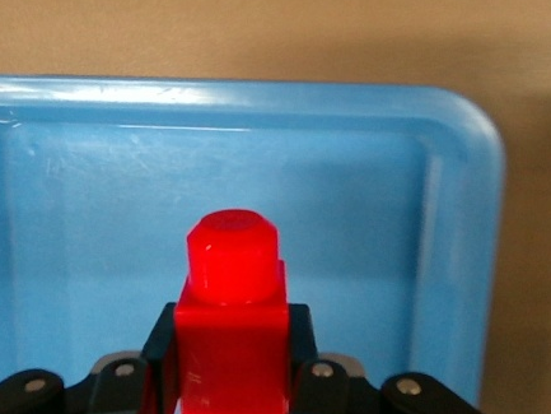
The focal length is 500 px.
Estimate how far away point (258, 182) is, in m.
0.25
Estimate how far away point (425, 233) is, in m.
0.25
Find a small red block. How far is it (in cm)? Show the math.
Position in the image: (232, 275)
Edge pixels: (173, 318), (288, 316)
Size in the image = √((288 - 173)² + (318 - 316)²) = 115 px
True size ≈ 3.1 cm
Distance = focal length × true size / size in the image = 500 × 3.1 / 115 = 13.5 cm
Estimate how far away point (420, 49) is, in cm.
23.5
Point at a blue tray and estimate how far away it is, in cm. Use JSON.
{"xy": [46, 237], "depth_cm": 25.8}
